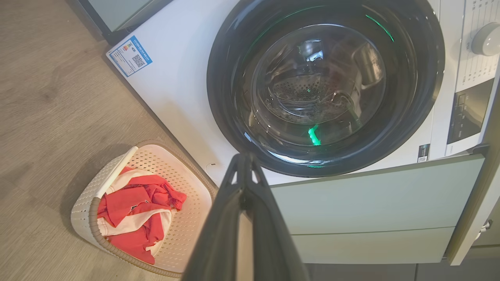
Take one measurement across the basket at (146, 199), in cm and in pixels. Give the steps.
Actual size ≈ 22.8 cm
Endpoints: (119, 257), (171, 149)
Size in the image = √((171 - 119)² + (257 - 149)²) = 120 px
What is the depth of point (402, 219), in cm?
72.3
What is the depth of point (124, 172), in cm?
45.3
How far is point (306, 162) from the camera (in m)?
0.531
